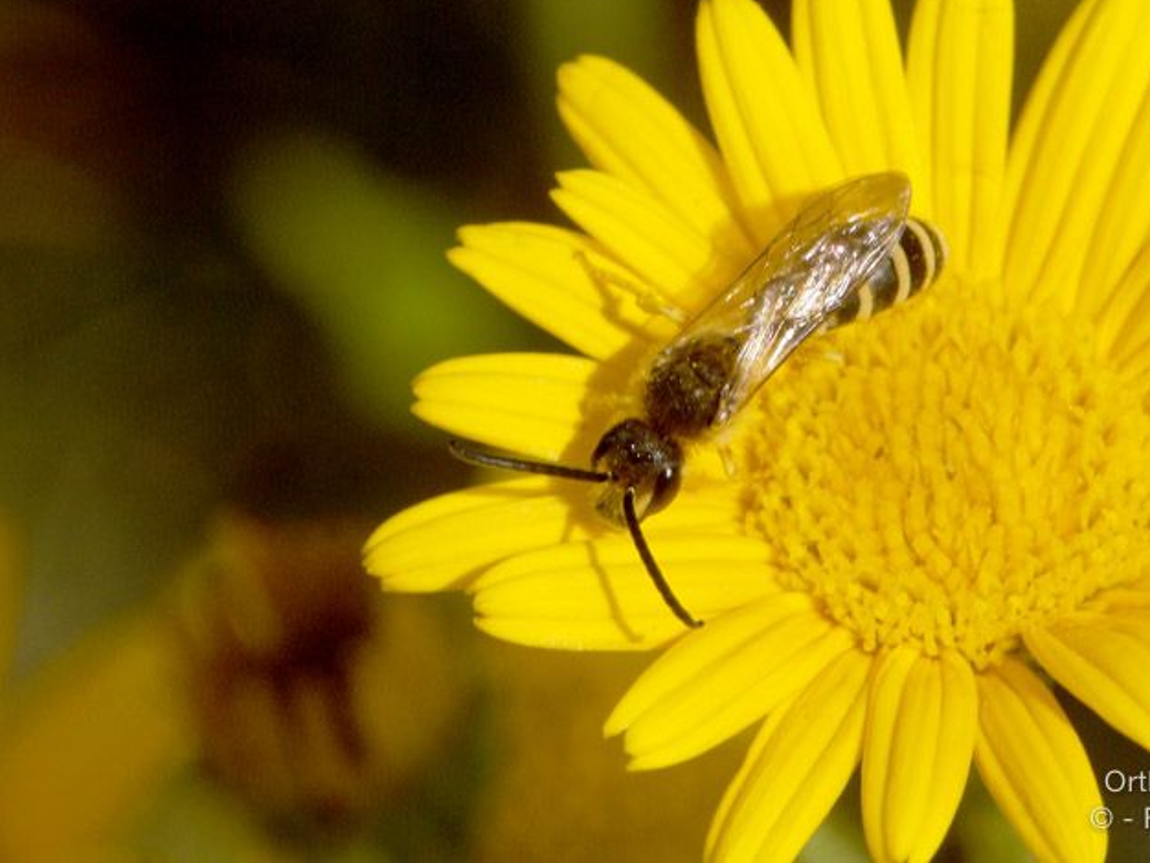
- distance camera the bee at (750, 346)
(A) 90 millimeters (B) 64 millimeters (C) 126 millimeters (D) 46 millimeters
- (B)
